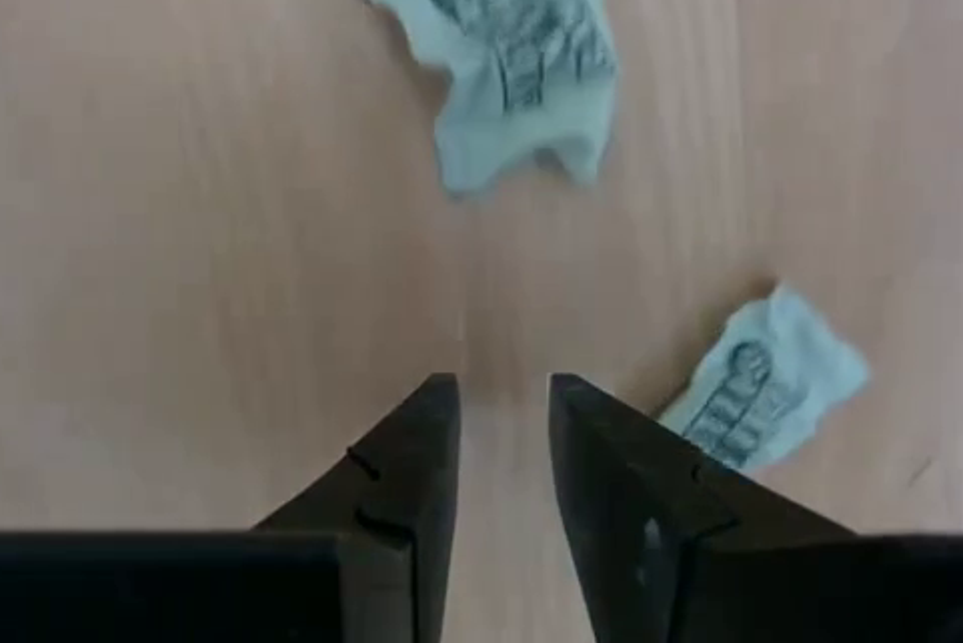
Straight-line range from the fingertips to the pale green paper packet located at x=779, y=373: 55 millimetres.
